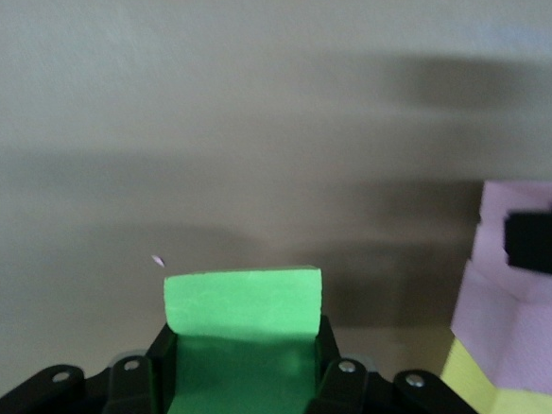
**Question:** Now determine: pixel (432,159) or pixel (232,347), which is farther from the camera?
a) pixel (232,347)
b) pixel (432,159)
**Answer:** b)

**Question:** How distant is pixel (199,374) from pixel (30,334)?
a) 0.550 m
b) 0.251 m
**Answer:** b)

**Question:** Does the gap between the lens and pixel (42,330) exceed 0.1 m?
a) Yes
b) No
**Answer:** a)

